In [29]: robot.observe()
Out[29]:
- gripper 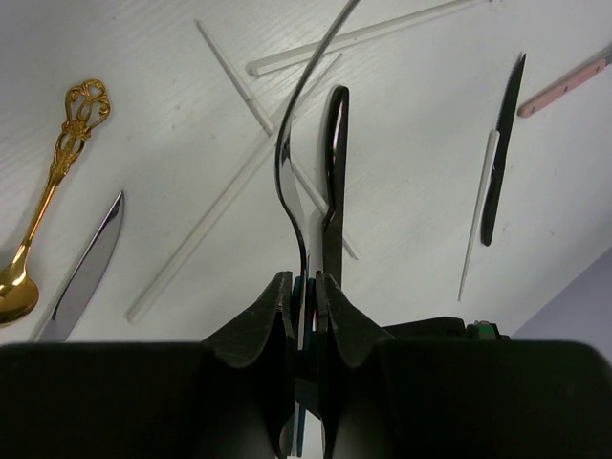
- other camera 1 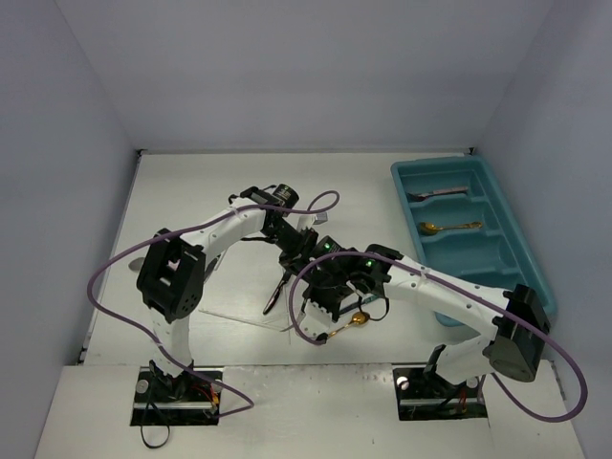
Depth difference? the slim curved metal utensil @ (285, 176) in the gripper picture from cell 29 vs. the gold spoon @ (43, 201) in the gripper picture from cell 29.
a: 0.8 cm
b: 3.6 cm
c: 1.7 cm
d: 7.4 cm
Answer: d
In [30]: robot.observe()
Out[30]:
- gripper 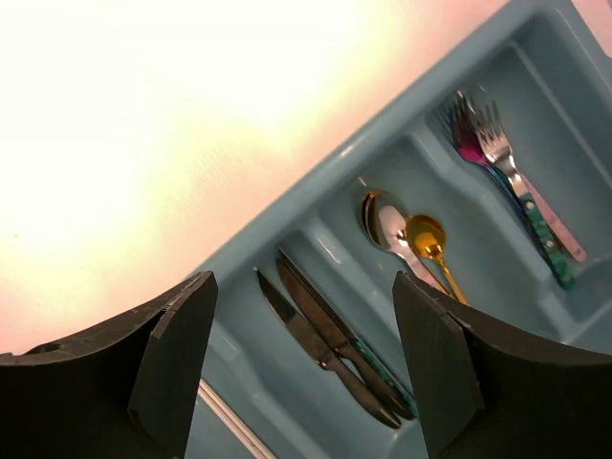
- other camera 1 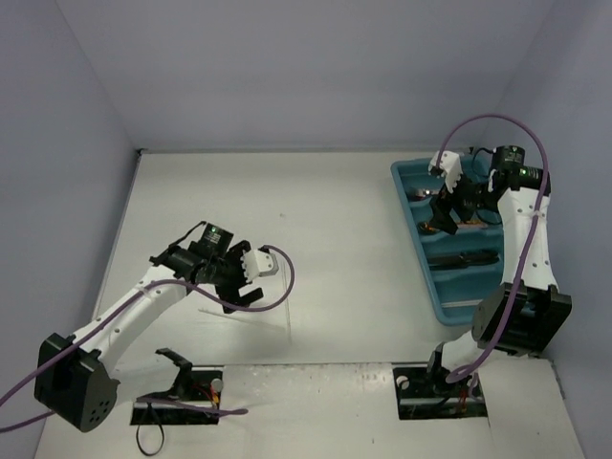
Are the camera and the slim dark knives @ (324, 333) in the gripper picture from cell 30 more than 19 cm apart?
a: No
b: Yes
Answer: b
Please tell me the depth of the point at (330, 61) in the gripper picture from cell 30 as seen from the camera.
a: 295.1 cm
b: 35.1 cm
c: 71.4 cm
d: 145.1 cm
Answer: b
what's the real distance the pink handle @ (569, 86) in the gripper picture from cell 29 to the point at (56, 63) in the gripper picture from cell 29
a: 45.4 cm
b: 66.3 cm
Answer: a
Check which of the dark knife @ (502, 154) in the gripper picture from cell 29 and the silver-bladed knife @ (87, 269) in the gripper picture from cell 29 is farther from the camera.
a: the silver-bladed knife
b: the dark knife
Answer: b
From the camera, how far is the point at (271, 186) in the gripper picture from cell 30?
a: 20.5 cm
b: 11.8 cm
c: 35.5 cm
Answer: c
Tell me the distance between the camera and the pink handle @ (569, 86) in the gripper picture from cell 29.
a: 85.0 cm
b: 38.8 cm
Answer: b
